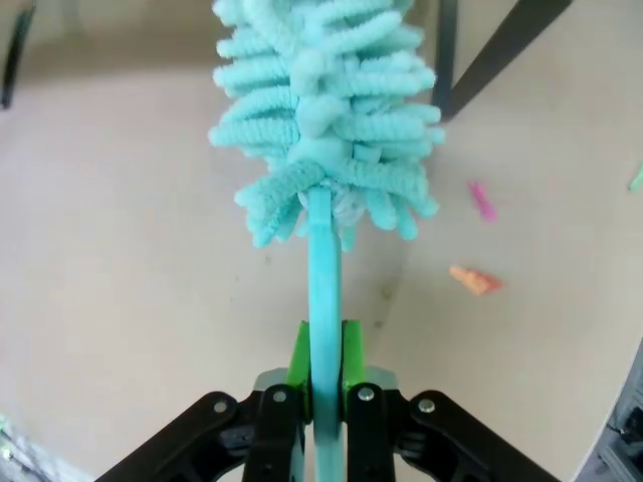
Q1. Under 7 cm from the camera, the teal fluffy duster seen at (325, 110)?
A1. no

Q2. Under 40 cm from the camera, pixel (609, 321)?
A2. yes

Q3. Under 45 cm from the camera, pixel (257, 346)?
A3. yes

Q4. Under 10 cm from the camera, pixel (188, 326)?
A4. no

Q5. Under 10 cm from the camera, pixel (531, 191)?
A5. no

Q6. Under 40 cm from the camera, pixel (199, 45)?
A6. yes

